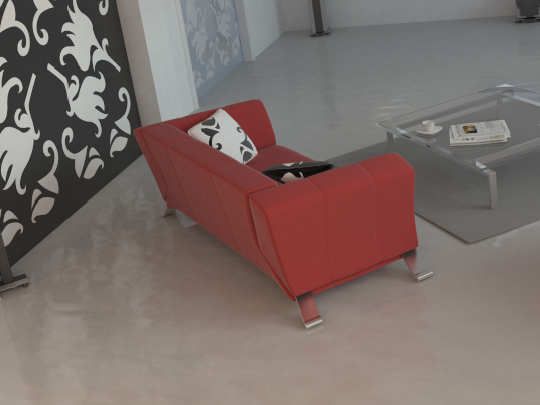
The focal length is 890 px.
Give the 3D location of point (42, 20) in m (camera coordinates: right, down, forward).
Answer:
(-1.59, -1.27, 6.08)

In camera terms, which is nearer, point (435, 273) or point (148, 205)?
point (435, 273)

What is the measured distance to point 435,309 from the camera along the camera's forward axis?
472 centimetres

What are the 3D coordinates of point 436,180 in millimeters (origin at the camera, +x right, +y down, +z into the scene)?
(1104, -151, 6127)

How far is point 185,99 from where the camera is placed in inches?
322

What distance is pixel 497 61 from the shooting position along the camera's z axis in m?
8.31

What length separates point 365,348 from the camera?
14.8ft

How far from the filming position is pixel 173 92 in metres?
7.53

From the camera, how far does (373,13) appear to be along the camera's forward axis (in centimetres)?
1018

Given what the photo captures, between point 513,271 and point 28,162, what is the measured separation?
316 centimetres

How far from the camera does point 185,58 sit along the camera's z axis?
8.15m

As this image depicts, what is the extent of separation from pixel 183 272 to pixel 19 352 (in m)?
1.10

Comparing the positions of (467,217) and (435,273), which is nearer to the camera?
(435,273)

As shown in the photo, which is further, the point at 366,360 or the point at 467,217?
the point at 467,217

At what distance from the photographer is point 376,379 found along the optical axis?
4.26m

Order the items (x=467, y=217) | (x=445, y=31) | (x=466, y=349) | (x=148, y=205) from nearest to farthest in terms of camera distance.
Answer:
(x=466, y=349) < (x=467, y=217) < (x=148, y=205) < (x=445, y=31)

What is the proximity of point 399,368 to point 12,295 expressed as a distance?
8.13ft

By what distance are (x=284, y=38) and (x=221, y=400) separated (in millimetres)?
6683

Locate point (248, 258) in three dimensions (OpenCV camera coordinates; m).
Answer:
(-0.13, 0.31, 5.10)

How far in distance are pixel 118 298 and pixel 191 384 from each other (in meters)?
1.05

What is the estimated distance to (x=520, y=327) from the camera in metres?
4.49

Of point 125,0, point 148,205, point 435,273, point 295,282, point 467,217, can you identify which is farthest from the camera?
point 125,0

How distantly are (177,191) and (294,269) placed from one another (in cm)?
129
